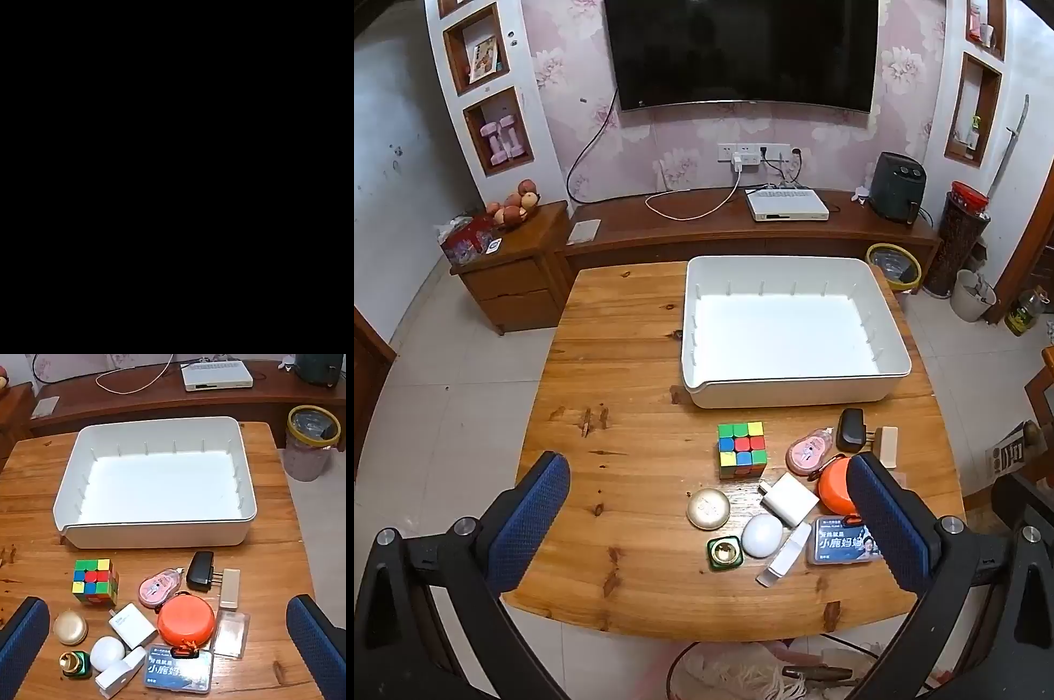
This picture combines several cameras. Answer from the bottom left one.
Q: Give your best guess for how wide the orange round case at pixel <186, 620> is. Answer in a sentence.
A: The real width of the orange round case at pixel <186, 620> is roughly 3.0 inches.
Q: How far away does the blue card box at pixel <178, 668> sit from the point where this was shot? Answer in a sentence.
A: From the viewpoint of this photo, the blue card box at pixel <178, 668> is 13.1 inches away.
